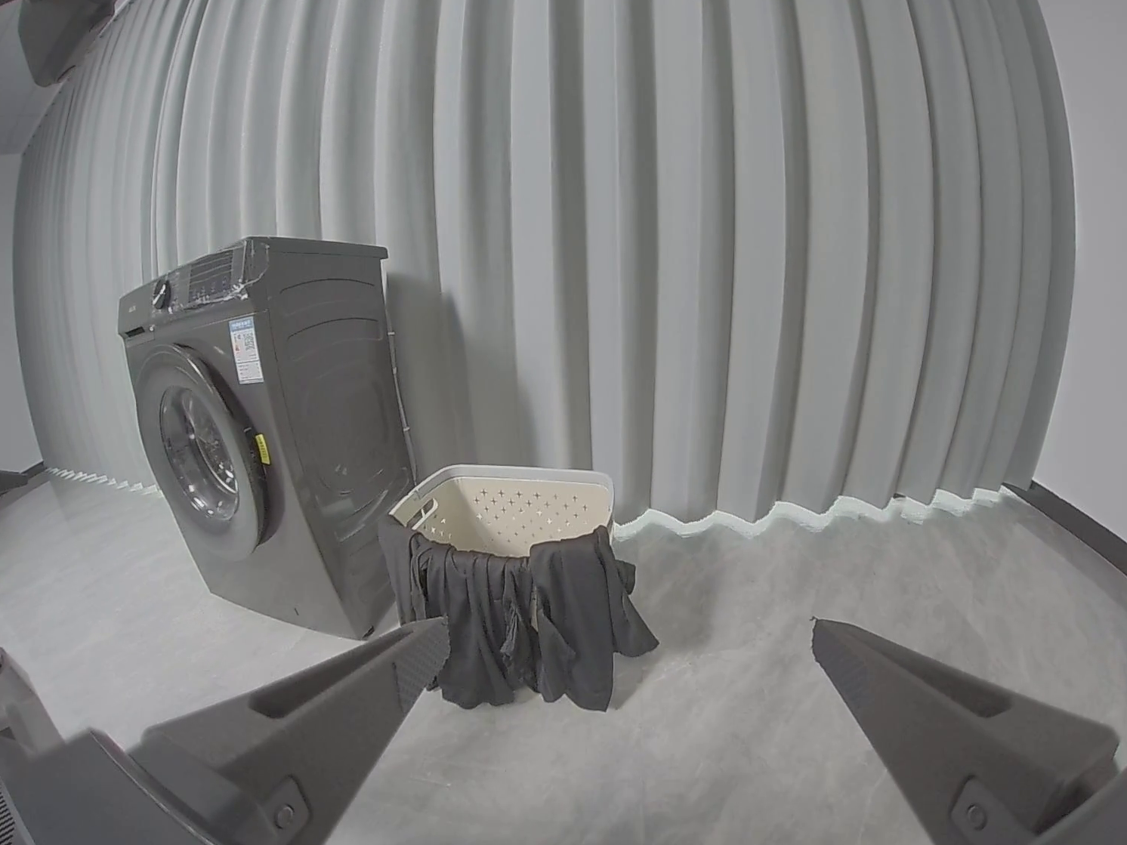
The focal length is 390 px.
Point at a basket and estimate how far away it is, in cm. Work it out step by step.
Pixel: (514, 505)
Opposite edges: (395, 504), (611, 517)
Size in pixels = √((611 - 395)² + (517 - 504)²) = 216 px
Real size ≈ 42.0 cm
Distance from the camera = focal length · real size / size in pixels = 390 · 42.0 / 216 = 75.8 cm
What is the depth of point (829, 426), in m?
1.10
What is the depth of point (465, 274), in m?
0.95
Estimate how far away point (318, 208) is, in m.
0.94
